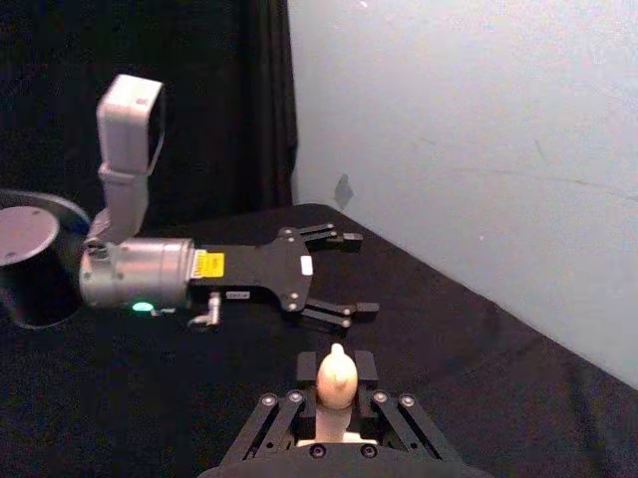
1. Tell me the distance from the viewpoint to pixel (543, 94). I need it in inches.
15.7
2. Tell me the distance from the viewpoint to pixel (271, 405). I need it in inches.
5.0
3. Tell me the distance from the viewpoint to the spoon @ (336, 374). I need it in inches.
5.6
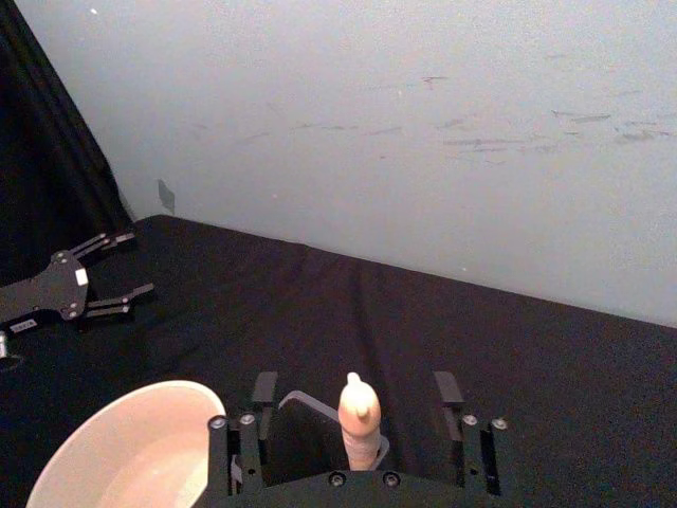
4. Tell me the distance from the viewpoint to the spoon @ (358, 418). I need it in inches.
6.4
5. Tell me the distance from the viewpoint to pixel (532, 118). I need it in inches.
13.3
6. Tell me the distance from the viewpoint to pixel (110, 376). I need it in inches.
18.1
